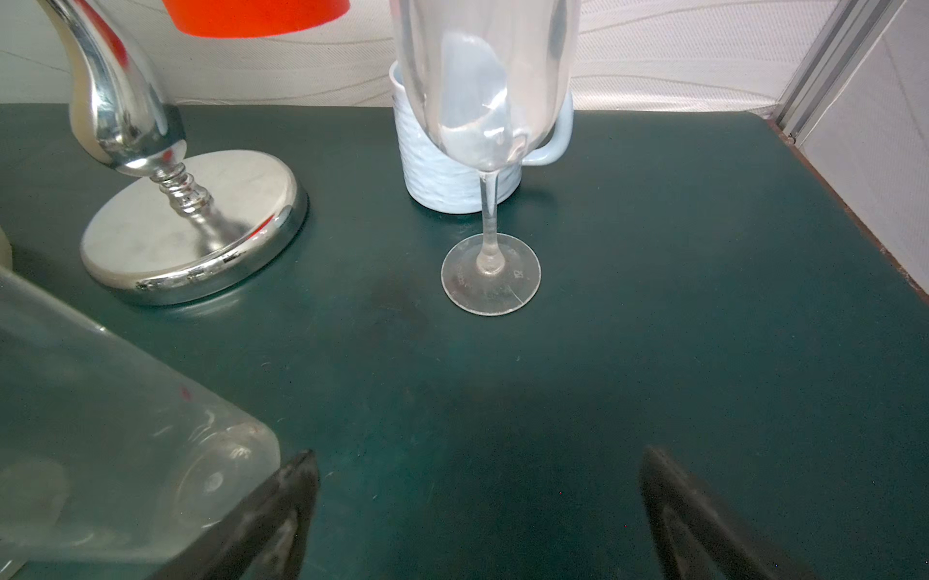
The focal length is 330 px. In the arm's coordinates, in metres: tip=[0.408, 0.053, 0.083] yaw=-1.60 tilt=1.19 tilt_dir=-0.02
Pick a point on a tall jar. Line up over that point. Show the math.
Tall jar: at (126, 452)
Where the gripper would land: (481, 513)
Error right in the image ≈ -0.186 m
Error up in the image ≈ 0.024 m
Image right, in the arm's axes = (cos(yaw), sin(yaw)) = (cos(-1.60), sin(-1.60)) = (-0.029, -1.000)
Image up, in the arm's axes = (-sin(yaw), cos(yaw)) = (1.000, -0.029)
Move = error right × image right + error up × image up = -0.186 × (-0.029, -1.000) + 0.024 × (1.000, -0.029) = (0.029, 0.185) m
Target = tip + move = (0.408, 0.053) + (0.029, 0.185) = (0.437, 0.238) m
Length of the move = √(0.029² + 0.185²) = 0.187 m
Lined up before the move (within 0.02 m)? 0.187 ≥ 0.02, so no
